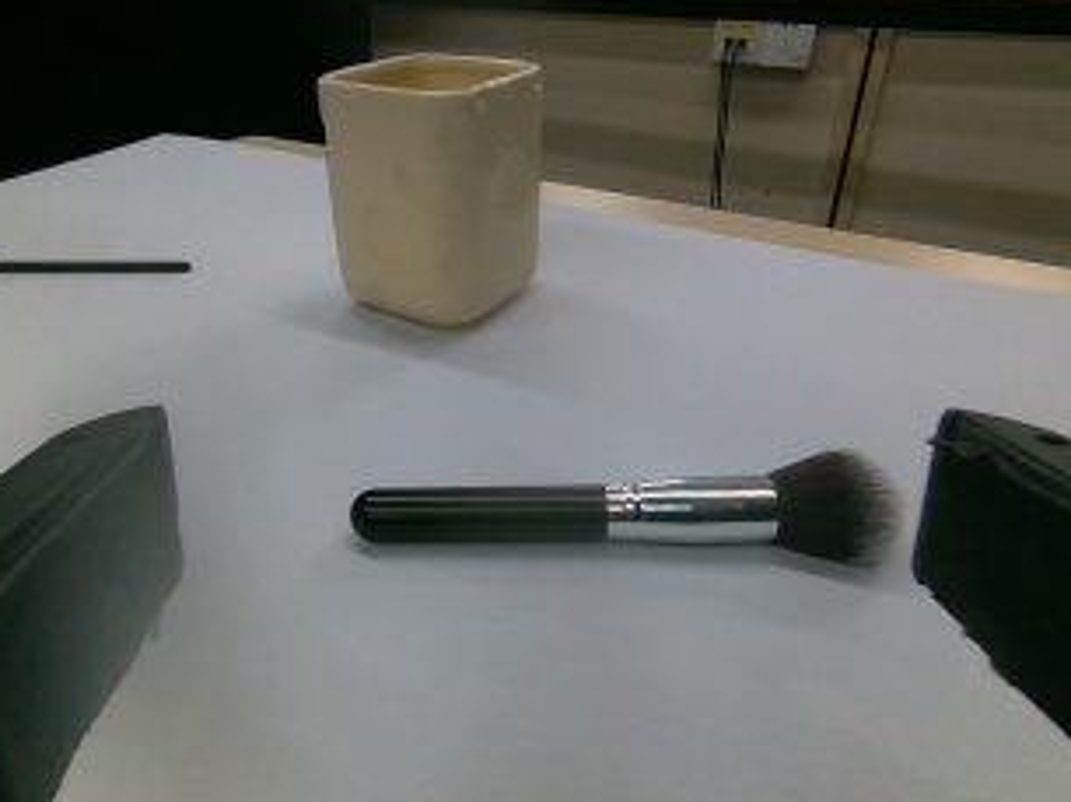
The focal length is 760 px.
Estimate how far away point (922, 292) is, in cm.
38.1
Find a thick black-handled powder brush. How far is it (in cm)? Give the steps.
Location: (824, 502)
Endpoints: (351, 507), (897, 507)
Size in pixels = 897 - 351 = 546 px
Physical size ≈ 16.0 cm
Distance = focal length × physical size / size in pixels = 760 × 16.0 / 546 = 22.3 cm
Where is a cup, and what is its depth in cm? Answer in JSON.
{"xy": [432, 117], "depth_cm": 30.2}
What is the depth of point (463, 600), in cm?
22.0
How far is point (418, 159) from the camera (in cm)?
31.2
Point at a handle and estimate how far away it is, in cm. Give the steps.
Location: (435, 513)
Endpoints: (351, 514), (603, 514)
Size in pixels = 603 - 351 = 252 px
Physical size ≈ 7.7 cm
Distance = focal length × physical size / size in pixels = 760 × 7.7 / 252 = 23.2 cm
